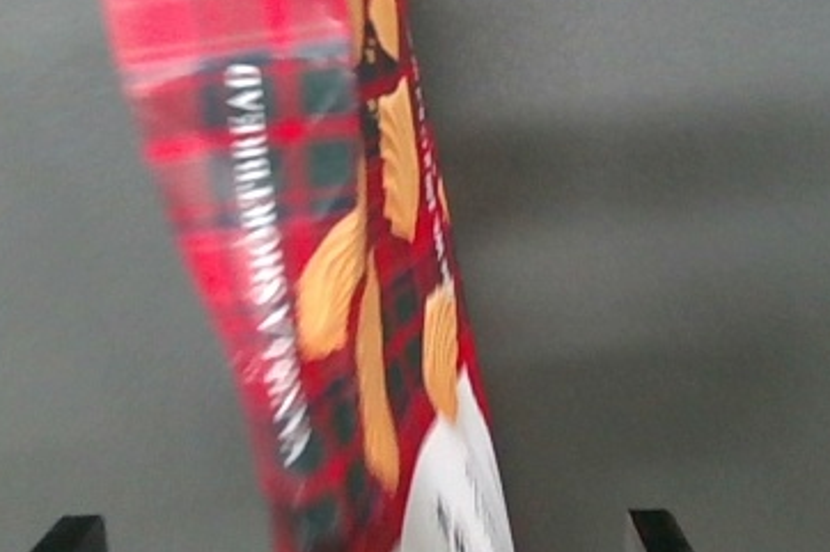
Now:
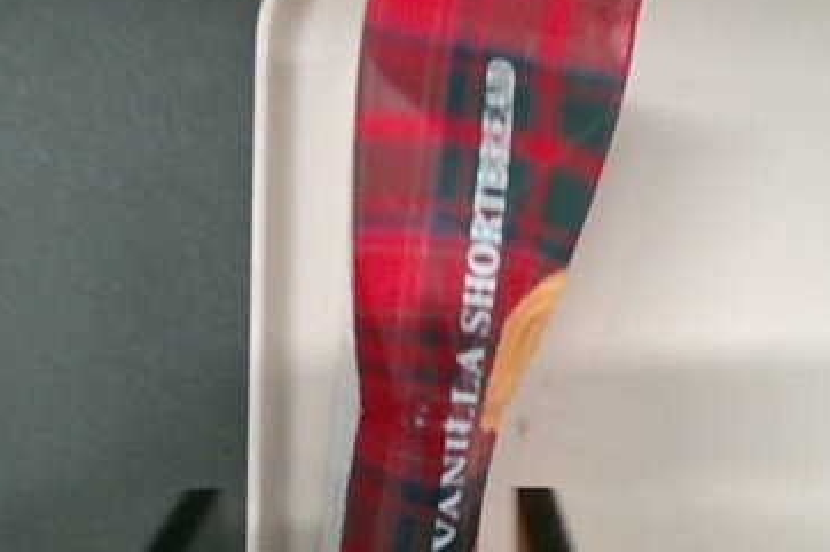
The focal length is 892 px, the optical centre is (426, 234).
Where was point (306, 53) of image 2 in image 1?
out of view
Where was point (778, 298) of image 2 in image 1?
out of view
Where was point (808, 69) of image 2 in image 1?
out of view
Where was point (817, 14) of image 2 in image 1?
out of view
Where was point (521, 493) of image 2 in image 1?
on the gripper
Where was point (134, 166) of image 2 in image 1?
out of view
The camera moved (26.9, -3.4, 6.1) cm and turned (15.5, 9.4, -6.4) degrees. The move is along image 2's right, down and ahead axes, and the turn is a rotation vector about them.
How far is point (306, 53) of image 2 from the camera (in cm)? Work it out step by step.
In image 1: out of view, so can't triangulate
Depth by eye ≈ 22.3 cm
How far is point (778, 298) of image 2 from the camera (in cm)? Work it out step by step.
In image 1: out of view, so can't triangulate
Depth by eye ≈ 23.3 cm
